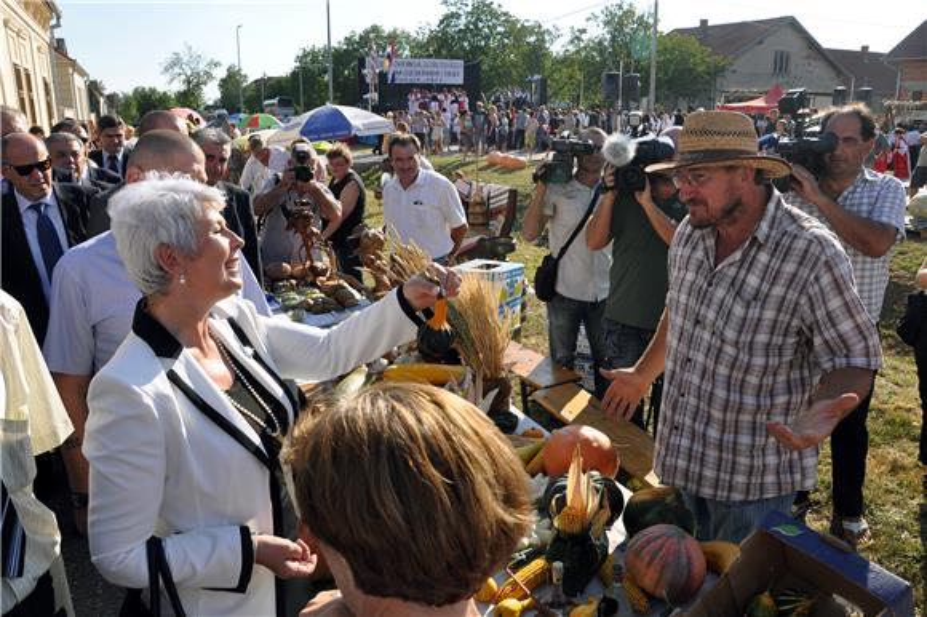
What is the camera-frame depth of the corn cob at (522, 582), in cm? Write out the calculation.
Edge pixels: (496, 595), (549, 570)
Physical size parallel to the image plane ≈ 16.0 cm
Size in the image = √((549 - 496)² + (595 - 570)²) = 59 px
Focal length ≈ 700 px
Distance from the camera = focal length · physical size / size in the image = 700 · 16.0 / 59 = 189.8 cm
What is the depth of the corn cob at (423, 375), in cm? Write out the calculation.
Edge pixels: (384, 370), (462, 377)
Physical size parallel to the image plane ≈ 34.3 cm
Size in the image = √((462 - 384)² + (377 - 370)²) = 78 px
Distance from the camera = focal length · physical size / size in the image = 700 · 34.3 / 78 = 307.8 cm
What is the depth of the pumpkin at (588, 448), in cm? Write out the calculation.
Edge pixels: (541, 454), (618, 454)
Physical size parallel to the image plane ≈ 26.5 cm
Size in the image = 618 - 541 = 77 px
Distance from the camera = focal length · physical size / size in the image = 700 · 26.5 / 77 = 240.9 cm
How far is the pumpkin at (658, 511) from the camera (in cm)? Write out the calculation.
Edge pixels: (622, 515), (692, 515)
Physical size parallel to the image plane ≈ 20.7 cm
Size in the image = 692 - 622 = 70 px
Distance from the camera = focal length · physical size / size in the image = 700 · 20.7 / 70 = 207.0 cm
